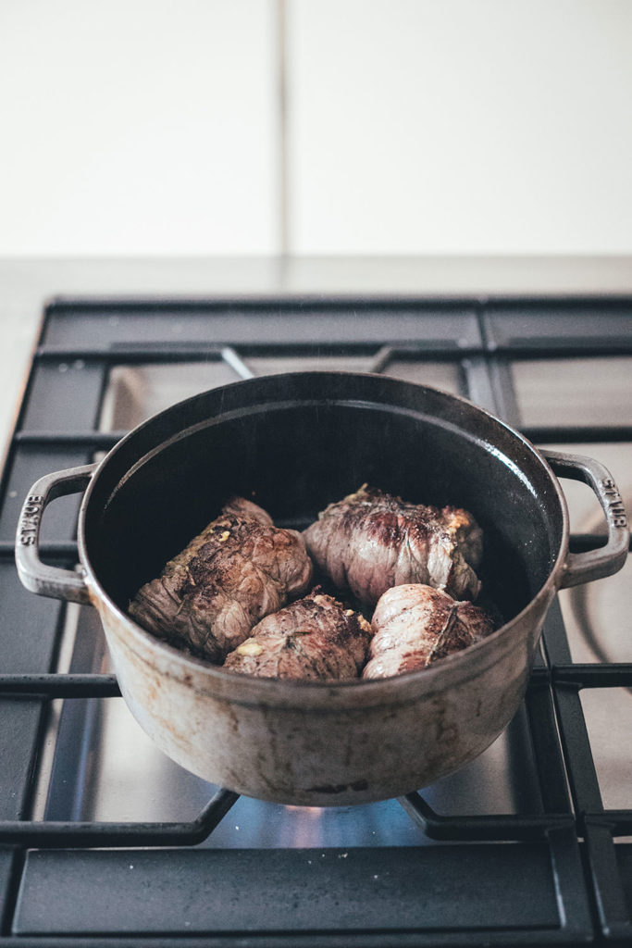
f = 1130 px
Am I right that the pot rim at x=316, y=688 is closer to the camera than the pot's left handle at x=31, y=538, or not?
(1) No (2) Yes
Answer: 2
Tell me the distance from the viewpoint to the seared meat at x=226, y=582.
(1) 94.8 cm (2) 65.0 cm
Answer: 2
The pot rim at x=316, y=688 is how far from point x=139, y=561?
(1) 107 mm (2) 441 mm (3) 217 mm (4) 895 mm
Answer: 3
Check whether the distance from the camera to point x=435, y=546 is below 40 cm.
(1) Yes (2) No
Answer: 2
